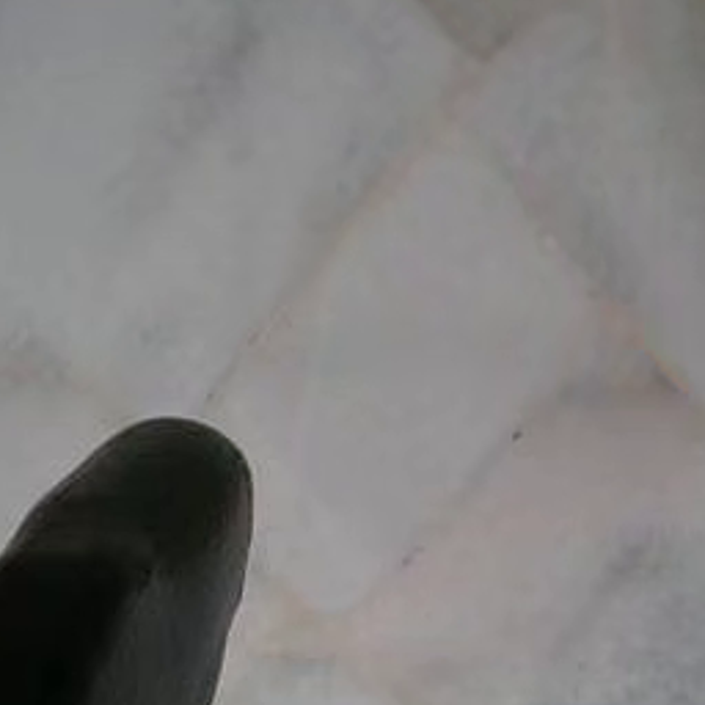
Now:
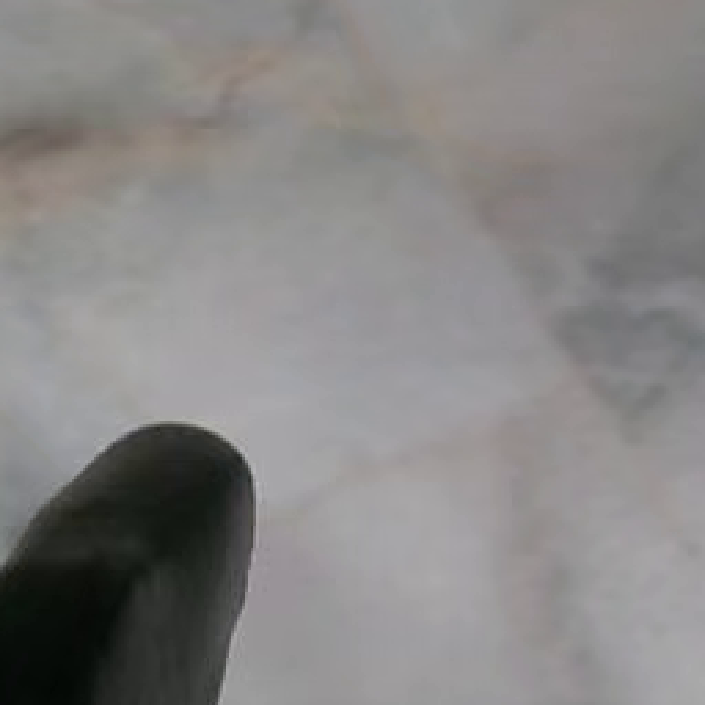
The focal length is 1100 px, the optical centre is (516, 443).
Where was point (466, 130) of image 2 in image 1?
[381, 643]
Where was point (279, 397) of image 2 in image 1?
out of view
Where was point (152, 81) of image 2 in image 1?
hidden
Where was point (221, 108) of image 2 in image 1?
hidden
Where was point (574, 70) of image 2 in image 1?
[462, 583]
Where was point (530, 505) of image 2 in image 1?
out of view
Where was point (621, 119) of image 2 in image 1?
[510, 616]
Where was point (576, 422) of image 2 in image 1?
out of view
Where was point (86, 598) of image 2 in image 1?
on the gripper
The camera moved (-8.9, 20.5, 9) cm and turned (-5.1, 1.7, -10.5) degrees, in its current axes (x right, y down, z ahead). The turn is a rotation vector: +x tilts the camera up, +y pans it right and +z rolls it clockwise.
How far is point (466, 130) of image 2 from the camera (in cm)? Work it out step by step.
Same point in image 1: (381, 643)
Lens distortion: small
Without the rotation = (381, 643) rotated by (5.1, -1.7, 10.5) degrees = (324, 514)
Shift in y = 514 - 130 = 384 px
Pixels from centre = 514 - 443 = 71 px
Depth = (focal length * move down - pixels from centre * move ahead) / shift = (1100 * 20.5 - 71 * 9) / 384 = (22550 - 639) / 384 = 21911 / 384 = 57.1 cm
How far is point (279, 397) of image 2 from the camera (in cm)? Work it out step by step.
Same point in image 1: out of view, so can't triangulate
Depth ≈ 61.5 cm
